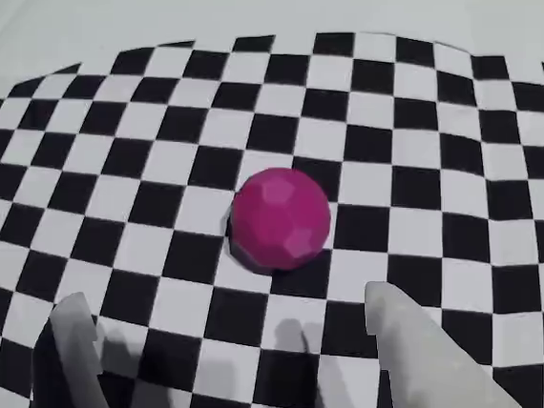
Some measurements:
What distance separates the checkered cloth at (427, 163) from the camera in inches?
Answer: 8.1 inches
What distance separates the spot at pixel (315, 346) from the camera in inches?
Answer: 6.7 inches
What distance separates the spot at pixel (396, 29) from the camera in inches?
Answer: 10.0 inches
